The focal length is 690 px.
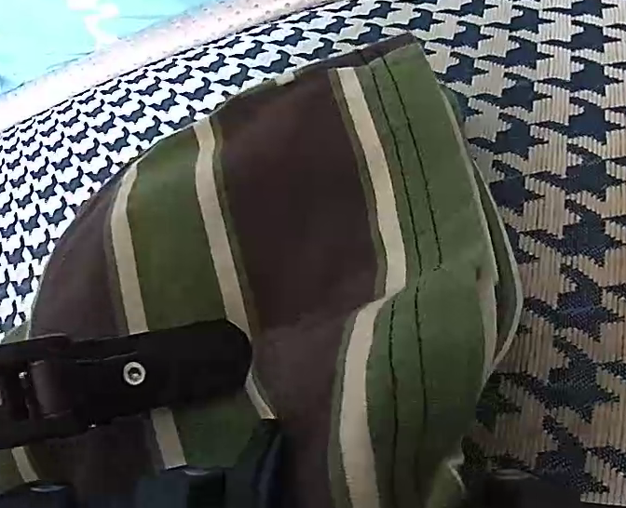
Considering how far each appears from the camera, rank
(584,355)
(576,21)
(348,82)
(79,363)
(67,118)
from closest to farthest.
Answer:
(79,363) → (584,355) → (348,82) → (576,21) → (67,118)

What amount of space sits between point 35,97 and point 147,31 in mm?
118

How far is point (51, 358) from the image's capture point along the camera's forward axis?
0.13 metres

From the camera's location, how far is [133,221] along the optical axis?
0.18 m

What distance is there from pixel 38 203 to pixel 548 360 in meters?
0.32

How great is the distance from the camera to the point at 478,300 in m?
0.13

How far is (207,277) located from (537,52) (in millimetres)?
150

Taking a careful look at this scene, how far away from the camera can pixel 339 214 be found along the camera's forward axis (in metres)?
0.17

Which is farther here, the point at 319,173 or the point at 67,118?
the point at 67,118

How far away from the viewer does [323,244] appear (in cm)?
16.9

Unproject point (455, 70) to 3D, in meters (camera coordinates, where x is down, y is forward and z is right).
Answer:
(-0.071, 0.258, 0.054)

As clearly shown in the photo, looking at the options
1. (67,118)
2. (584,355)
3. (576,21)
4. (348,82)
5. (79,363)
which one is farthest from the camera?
(67,118)

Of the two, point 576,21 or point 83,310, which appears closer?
point 83,310

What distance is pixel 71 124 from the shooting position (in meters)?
0.44

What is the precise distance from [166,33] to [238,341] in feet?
1.06

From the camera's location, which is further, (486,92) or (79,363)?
(486,92)

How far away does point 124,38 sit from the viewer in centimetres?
46.3

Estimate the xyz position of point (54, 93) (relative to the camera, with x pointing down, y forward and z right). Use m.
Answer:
(-0.120, 0.485, -0.194)

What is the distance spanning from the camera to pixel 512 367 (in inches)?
6.73

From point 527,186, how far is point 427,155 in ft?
0.16

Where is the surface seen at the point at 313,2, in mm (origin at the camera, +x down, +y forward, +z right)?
(-140, 369, -1)

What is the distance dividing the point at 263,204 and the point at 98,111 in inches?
11.31

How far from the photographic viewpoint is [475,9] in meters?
0.28
